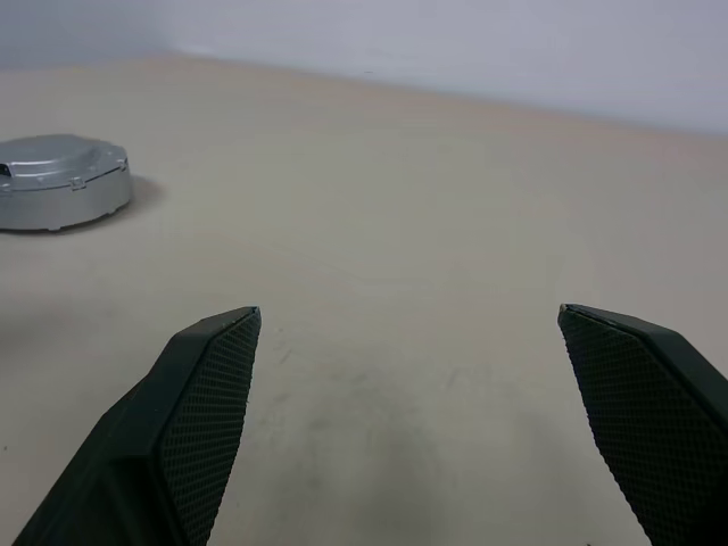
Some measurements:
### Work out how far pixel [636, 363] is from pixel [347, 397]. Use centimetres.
~10.9 cm

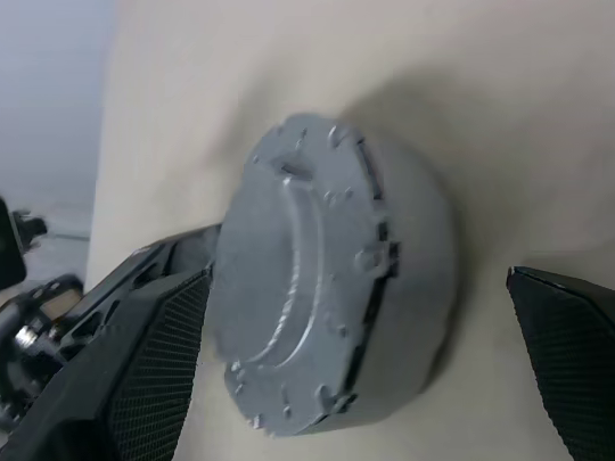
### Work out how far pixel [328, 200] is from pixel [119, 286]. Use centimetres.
~9.1 cm

